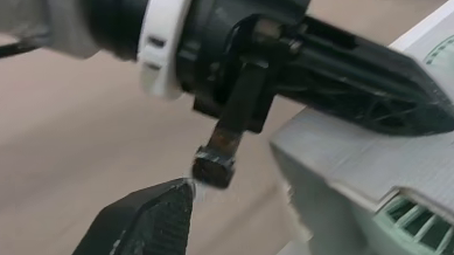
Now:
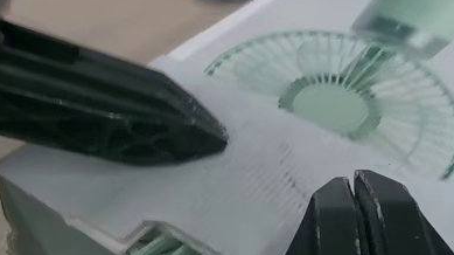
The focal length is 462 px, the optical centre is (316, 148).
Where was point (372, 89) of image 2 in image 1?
out of view
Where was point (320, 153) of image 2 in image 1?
out of view
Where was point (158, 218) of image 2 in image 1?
[405, 184]
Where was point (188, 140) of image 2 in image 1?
[429, 120]
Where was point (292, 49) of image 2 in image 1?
out of view
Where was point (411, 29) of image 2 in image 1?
out of view
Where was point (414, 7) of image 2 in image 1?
out of view
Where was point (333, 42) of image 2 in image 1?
out of view
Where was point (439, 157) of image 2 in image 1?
out of view
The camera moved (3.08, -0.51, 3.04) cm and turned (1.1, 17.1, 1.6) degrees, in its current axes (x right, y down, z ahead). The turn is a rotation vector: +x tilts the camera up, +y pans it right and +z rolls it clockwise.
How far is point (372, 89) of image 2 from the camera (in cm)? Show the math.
Same point in image 1: out of view, so can't triangulate
Depth by eye ≈ 20.1 cm
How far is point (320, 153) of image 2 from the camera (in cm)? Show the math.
Same point in image 1: out of view, so can't triangulate
Depth by eye ≈ 16.9 cm
